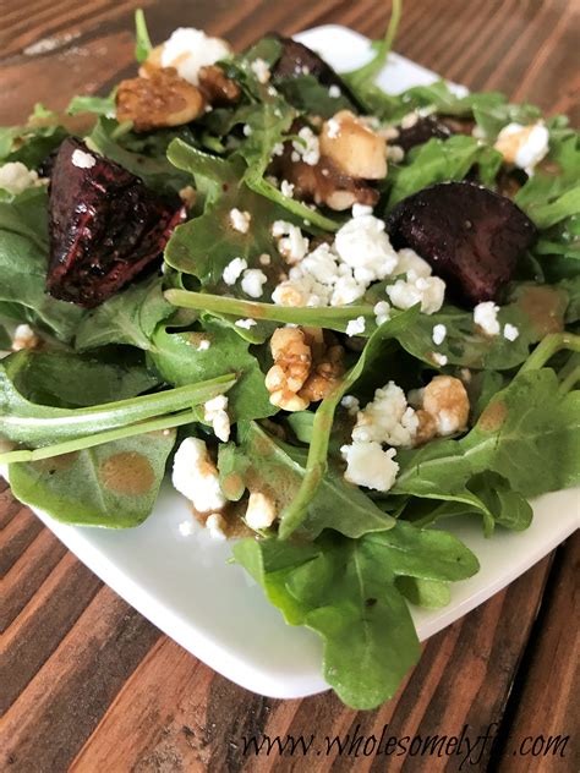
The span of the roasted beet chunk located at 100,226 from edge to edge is 1.3in.
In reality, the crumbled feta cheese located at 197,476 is 0.4in wide.
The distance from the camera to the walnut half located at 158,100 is 11.4in.
